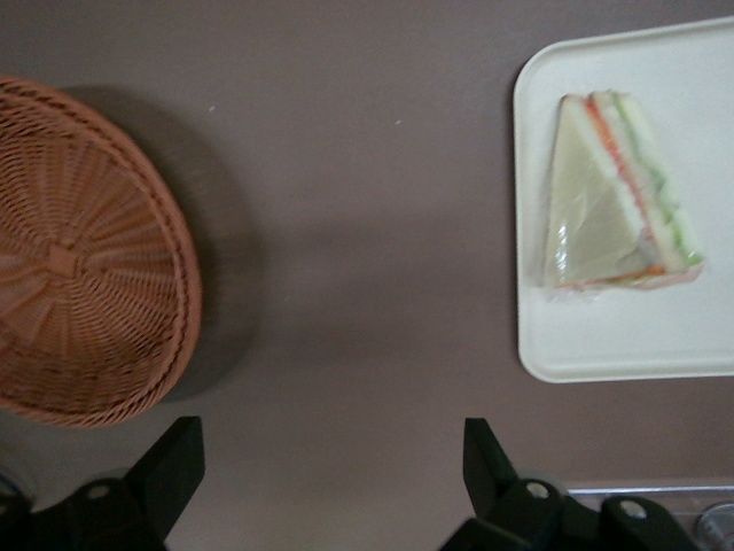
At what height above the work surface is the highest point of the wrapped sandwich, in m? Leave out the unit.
0.042
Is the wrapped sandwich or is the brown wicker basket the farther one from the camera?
brown wicker basket
